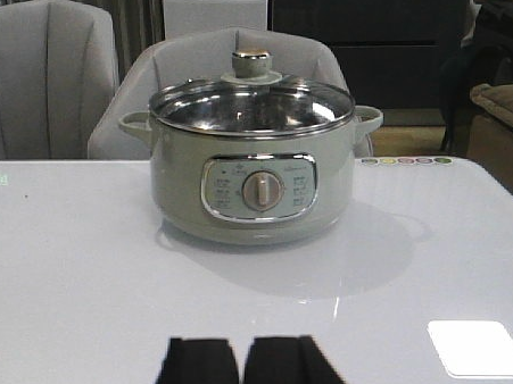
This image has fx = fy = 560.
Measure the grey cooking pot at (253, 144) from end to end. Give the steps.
Physical size ≈ 25.1 cm
Opposite edges: (149, 104), (347, 201)
Size in pixels = sqrt((347 - 149)^2 + (201 - 104)^2) = 220 px
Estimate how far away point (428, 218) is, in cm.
70.3
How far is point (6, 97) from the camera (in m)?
1.480
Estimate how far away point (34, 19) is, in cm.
144.5
